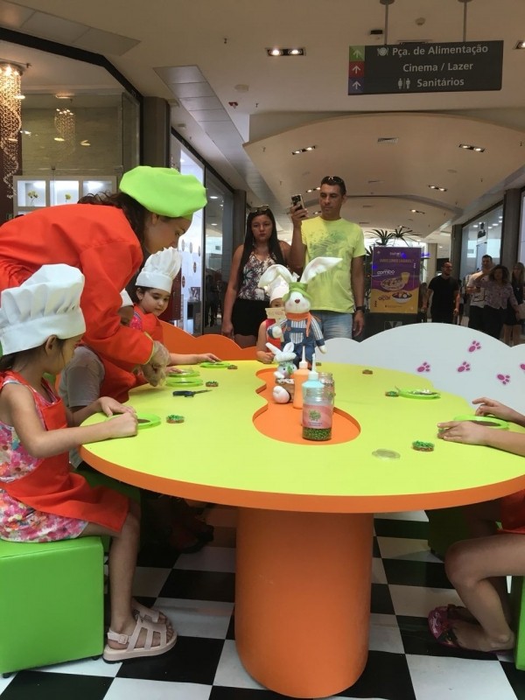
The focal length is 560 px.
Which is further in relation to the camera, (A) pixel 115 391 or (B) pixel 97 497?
(A) pixel 115 391

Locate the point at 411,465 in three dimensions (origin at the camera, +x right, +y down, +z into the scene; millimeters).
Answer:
(330, 254, 1235)

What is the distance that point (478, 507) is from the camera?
1925 mm

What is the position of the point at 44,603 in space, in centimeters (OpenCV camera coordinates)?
(-59, 69, 152)

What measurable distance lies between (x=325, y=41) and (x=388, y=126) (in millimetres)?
2220

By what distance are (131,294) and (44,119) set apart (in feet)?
6.11

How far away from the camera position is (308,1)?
164 inches

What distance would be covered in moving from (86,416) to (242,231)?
11273 mm

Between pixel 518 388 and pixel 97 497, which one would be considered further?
pixel 518 388

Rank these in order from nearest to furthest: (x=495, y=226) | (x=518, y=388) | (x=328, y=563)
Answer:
(x=328, y=563) → (x=518, y=388) → (x=495, y=226)

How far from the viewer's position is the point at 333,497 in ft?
3.42

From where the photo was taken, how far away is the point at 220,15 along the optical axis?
438 cm

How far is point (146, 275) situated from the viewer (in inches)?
102

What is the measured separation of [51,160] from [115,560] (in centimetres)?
484

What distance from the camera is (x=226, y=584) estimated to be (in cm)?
212

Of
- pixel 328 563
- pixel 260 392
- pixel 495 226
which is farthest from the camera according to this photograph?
pixel 495 226

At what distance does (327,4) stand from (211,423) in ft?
12.8

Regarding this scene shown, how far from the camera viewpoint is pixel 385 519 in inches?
111

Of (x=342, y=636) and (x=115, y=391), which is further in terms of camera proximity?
(x=115, y=391)

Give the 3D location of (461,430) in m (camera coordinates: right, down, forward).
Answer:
(0.51, 0.21, 1.44)

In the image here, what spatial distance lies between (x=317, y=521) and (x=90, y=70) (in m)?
5.28

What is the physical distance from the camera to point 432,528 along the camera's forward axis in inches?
93.9

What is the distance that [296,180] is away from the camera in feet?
31.3
